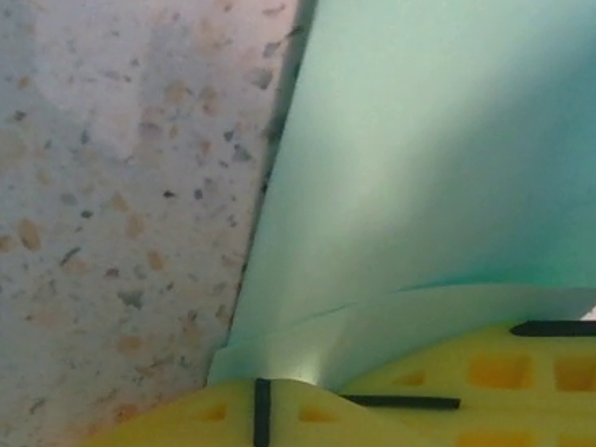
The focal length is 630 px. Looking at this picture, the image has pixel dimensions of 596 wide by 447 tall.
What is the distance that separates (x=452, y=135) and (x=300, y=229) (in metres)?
0.029

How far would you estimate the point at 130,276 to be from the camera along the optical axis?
0.236ft

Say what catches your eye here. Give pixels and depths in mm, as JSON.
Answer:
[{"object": "folded mint-green paper", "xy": [498, 67], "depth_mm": 94}]

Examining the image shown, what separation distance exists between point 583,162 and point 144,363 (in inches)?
3.51

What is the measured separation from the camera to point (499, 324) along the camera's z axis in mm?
119

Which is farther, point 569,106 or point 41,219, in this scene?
point 569,106

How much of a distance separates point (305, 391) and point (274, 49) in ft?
0.148

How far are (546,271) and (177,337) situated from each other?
83 millimetres

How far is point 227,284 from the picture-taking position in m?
0.082

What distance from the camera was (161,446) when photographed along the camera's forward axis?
7.1 cm

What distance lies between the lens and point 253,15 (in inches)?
2.59

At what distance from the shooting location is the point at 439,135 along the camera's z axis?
0.093 metres

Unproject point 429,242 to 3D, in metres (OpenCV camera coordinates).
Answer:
(0.021, 0.003, 0.103)

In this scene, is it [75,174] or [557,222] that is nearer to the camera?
[75,174]

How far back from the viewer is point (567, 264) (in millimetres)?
134

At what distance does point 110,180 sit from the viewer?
6.5 centimetres

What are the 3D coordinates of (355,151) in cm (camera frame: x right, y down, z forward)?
(0.8, -1.0, 8.4)

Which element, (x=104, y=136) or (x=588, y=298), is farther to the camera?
(x=588, y=298)
